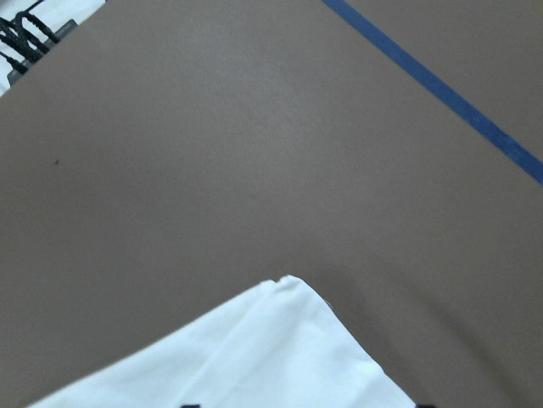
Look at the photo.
Q1. Taking the spot at 191,253 as the reference, how far behind it is the spot at 143,78 in depth in millimetres?
A1. approx. 37 mm

Q2. what depth is the spot at 277,167 at
In millimetres, please.
A2. approx. 246 mm

Q3. Give me the depth of the spot at 151,200. In millimetres, please.
A3. approx. 257 mm

Q4. Camera-to-spot at 226,324 range in millimetres?
A4. approx. 226 mm

